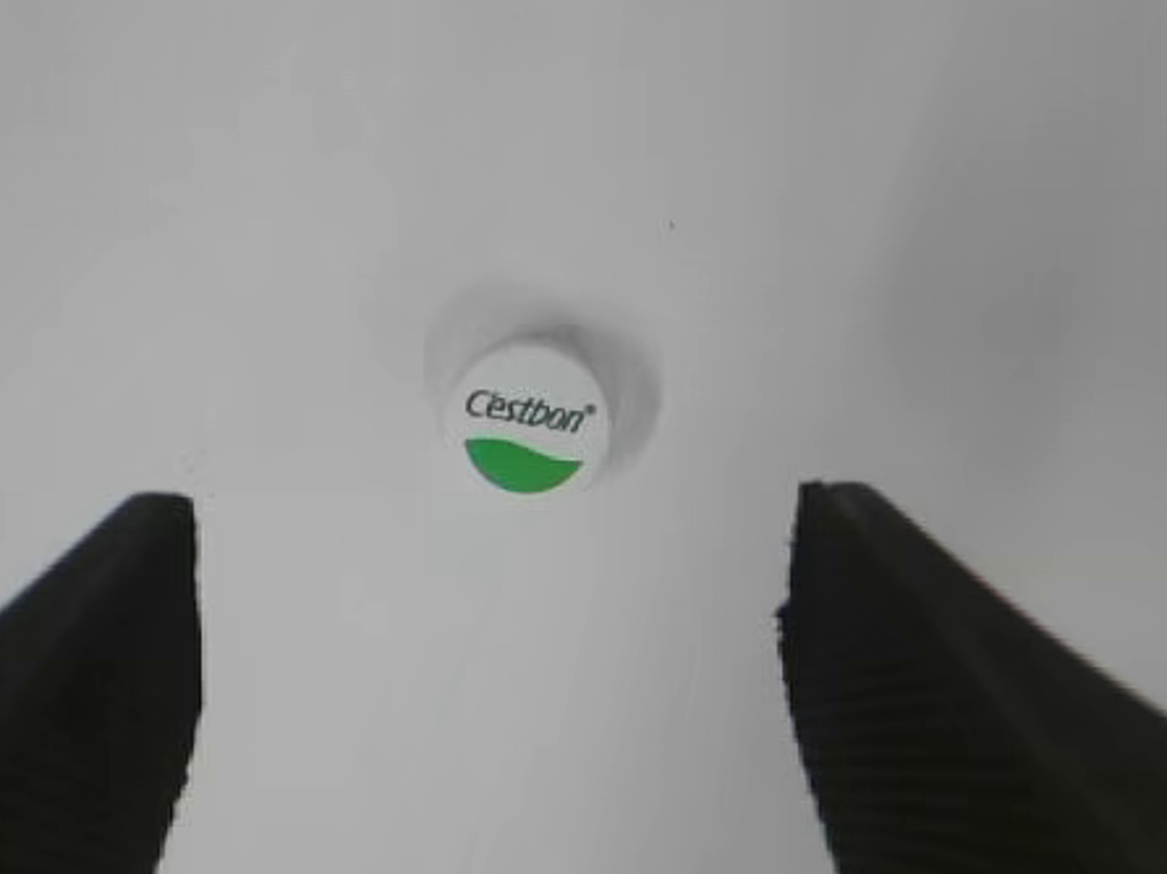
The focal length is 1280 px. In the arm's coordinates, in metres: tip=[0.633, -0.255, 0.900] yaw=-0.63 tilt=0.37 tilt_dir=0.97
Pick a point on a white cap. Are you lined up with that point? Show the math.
White cap: pixel (527, 425)
Where the gripper would land: (498, 434)
Error right in the image: about 0.005 m
Error up in the image: about 0.001 m
Image right, in the arm's axes = (cos(yaw), sin(yaw)) = (cos(-0.63), sin(-0.63)) = (0.808, -0.589)
Image up, in the arm's axes = (-sin(yaw), cos(yaw)) = (0.589, 0.808)
Move = error right * image right + error up * image up = 0.005 * (0.808, -0.589) + 0.001 * (0.589, 0.808) = (0.005, -0.002) m
Target = tip + move = (0.633, -0.255) + (0.005, -0.002) = (0.638, -0.257) m
Distance to move = sqrt(0.005^2 + (-0.002)^2) = 0.005 m
Lined up (within 0.02 m)? 0.005 < 0.02, so yes
